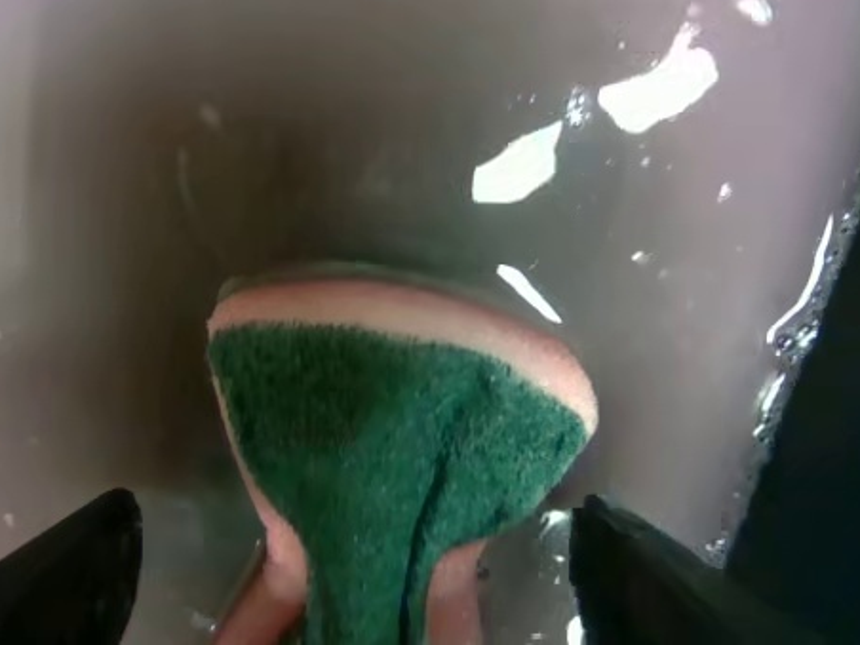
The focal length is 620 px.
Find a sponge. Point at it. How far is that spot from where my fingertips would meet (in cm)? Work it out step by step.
Where the fingertips would meet: at (351, 523), depth: about 9.5 cm
Sponge: at (408, 442), depth: about 7.6 cm
Ahead = object depth - fingertip depth = 7.6 - 9.5 = -1.9 cm
Right of the fingertips: about 0.7 cm
Down from the fingertips: about -1.7 cm
Total distance = sqrt(ahead^2 + right^2 + down^2) = sqrt((-1.9)^2 + 0.7^2 + (-1.7)^2) = 2.6 cm
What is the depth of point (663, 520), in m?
0.104
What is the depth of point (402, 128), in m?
0.094
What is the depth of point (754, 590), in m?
0.096
